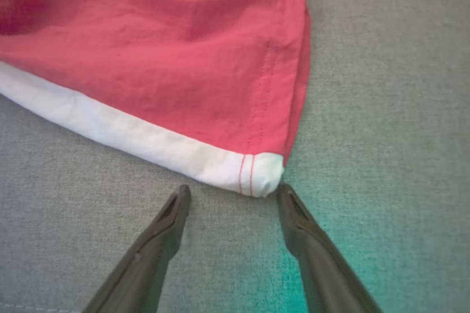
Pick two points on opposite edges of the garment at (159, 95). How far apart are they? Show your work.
Real size ~ 16.0 cm
Edge pixels: (6, 95), (304, 95)
Apparent size = 304 - 6 = 298 px
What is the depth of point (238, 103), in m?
0.110
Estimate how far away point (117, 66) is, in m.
0.108
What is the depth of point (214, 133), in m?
0.108
